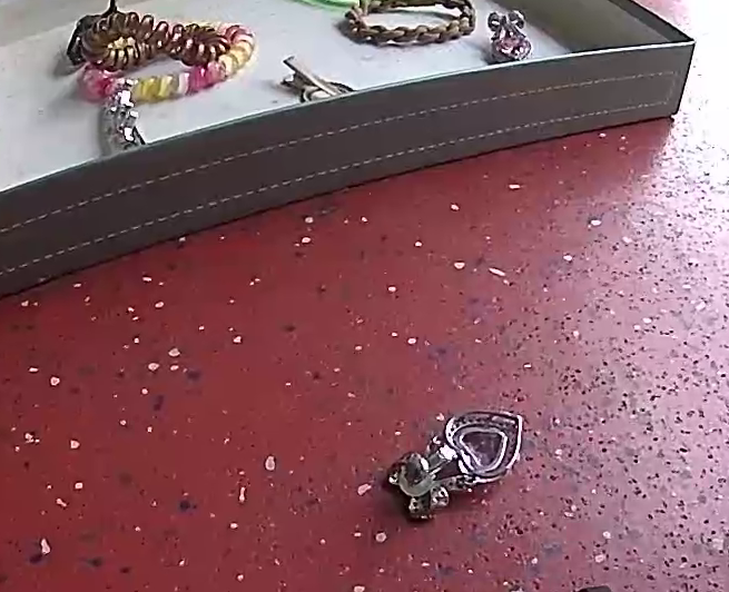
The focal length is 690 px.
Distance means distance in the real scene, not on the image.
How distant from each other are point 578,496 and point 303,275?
0.318 ft

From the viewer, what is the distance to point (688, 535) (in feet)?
0.471

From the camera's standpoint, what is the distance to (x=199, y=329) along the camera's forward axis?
0.181 meters

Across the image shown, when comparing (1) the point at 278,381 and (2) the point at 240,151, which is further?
(2) the point at 240,151

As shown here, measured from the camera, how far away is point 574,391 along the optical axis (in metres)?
0.171

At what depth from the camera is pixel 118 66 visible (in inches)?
10.42

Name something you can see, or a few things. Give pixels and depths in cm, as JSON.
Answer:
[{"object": "red table", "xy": [653, 299], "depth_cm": 19.5}, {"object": "silver heart pendant", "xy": [454, 463], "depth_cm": 14.8}]

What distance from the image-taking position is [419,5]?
12.36 inches

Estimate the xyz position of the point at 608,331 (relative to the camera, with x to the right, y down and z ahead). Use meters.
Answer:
(0.069, 0.008, 0.186)

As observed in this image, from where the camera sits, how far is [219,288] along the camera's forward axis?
0.629 ft

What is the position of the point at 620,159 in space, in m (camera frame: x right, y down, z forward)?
(0.097, -0.053, 0.245)

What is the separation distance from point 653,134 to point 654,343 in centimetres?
11.7

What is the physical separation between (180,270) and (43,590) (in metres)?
0.100

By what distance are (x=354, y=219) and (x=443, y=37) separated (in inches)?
5.01

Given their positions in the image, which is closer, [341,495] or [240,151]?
[341,495]

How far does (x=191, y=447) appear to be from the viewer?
15.6cm

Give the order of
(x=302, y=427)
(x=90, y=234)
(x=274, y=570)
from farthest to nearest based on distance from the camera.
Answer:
(x=90, y=234), (x=302, y=427), (x=274, y=570)

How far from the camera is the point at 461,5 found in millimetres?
308
